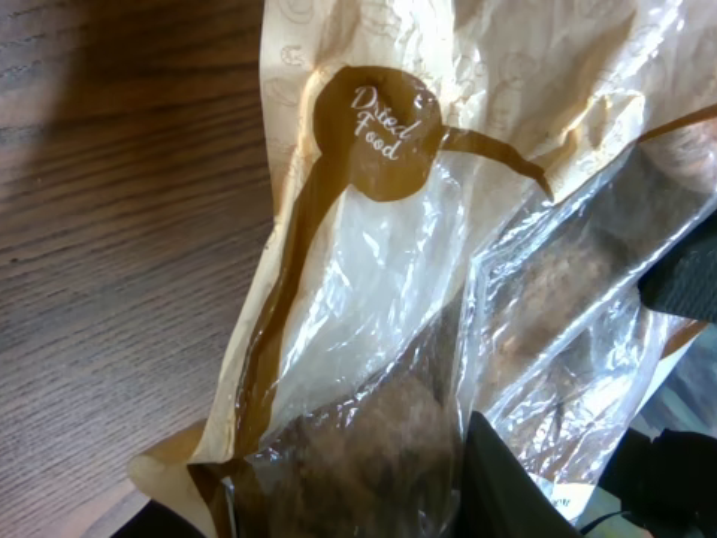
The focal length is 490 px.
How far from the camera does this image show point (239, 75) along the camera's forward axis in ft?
0.624

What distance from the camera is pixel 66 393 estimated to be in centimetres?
18.1

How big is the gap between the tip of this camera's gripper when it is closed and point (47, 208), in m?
0.130

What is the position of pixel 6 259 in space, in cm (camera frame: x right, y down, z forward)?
(-11.8, -0.3, 15.5)

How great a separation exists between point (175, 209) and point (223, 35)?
6.9 centimetres

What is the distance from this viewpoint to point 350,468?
0.242ft

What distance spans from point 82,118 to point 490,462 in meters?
0.163

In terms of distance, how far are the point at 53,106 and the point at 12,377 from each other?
0.096m

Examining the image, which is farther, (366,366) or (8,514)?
(8,514)

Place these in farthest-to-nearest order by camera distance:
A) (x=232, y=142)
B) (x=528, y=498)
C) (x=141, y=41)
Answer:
1. (x=232, y=142)
2. (x=141, y=41)
3. (x=528, y=498)

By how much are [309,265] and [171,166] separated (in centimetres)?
12.9

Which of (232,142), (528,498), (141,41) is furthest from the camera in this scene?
(232,142)

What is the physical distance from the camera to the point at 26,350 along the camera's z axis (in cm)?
16.7

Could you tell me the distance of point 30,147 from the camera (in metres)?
0.151

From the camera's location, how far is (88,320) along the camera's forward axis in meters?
0.178

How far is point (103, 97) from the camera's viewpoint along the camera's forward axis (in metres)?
0.161

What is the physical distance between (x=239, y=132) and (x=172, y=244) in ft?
0.175

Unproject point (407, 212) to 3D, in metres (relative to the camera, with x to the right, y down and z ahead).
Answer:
(0.008, -0.009, 0.081)

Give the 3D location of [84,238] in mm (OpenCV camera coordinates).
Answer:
(-99, -11, 169)

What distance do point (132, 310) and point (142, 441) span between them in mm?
64

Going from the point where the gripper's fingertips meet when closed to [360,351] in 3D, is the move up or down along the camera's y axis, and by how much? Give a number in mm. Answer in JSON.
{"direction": "up", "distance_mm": 20}

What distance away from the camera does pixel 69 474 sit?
0.191 m

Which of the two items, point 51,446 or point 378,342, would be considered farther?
point 51,446

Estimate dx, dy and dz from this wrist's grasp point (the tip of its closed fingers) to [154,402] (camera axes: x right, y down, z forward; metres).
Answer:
(-0.083, 0.025, 0.113)

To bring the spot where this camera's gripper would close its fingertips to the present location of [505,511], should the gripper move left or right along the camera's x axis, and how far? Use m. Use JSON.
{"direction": "right", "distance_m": 0.024}

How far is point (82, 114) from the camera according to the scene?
158 mm

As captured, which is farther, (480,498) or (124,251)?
(124,251)
